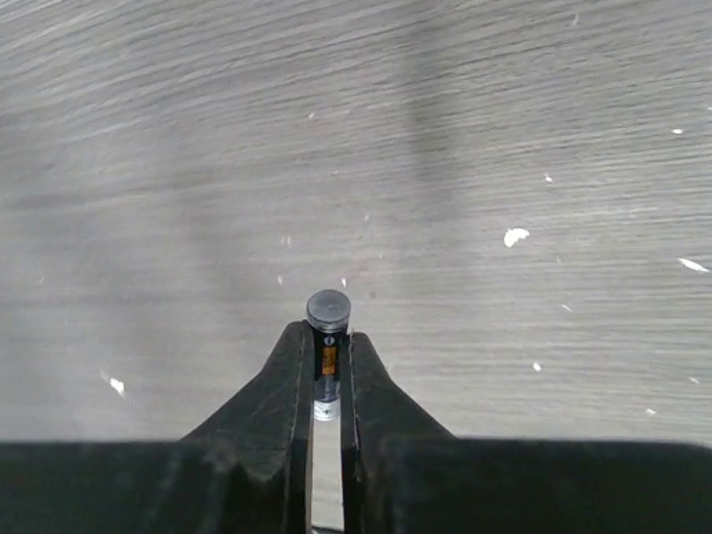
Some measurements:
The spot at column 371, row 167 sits 25.2 cm from the camera.
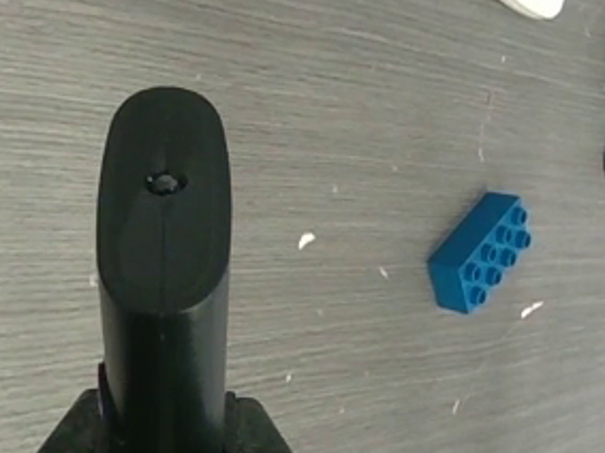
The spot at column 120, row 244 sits 9.5 cm from the camera.
